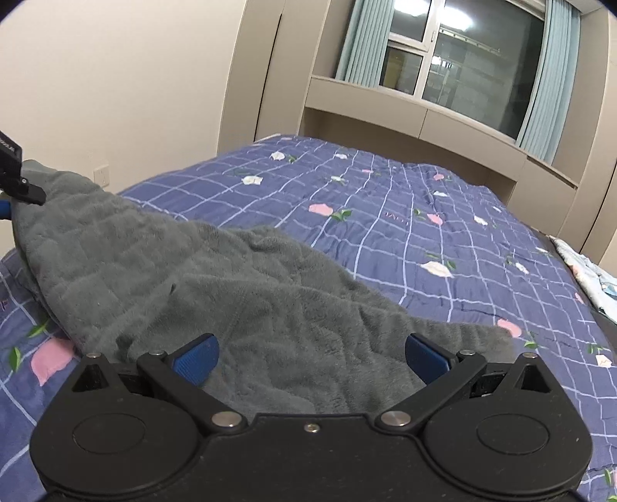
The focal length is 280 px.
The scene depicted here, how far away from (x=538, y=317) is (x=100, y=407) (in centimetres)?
51.3

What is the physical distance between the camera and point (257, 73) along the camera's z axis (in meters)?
1.48

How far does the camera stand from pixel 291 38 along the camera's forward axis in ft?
4.34

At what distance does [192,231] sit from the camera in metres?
0.29

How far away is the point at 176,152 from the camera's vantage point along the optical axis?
4.599ft

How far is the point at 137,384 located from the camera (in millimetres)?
76

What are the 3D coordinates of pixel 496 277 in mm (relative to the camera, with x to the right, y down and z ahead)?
(315, 21, 421)

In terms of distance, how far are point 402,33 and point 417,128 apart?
1045mm

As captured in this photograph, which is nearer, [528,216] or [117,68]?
[117,68]

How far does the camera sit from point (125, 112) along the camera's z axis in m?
0.95

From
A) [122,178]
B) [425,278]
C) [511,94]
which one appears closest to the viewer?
[425,278]

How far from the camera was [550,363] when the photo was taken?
0.25 m

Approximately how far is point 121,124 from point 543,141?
2.67m

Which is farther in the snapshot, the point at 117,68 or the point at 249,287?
the point at 117,68

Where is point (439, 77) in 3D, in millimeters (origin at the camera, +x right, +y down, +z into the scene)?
(1022, -1506, 1793)

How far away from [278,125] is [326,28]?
0.71 meters

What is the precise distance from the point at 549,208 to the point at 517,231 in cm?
113.7

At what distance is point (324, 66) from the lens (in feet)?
5.16

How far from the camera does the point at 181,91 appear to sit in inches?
47.73

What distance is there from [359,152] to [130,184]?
1079 millimetres

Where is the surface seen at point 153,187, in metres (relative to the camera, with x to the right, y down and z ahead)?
(-0.279, -0.137, 0.438)

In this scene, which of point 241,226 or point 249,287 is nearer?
point 249,287

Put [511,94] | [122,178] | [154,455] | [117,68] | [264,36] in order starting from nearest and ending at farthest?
[154,455] < [117,68] < [122,178] < [264,36] < [511,94]
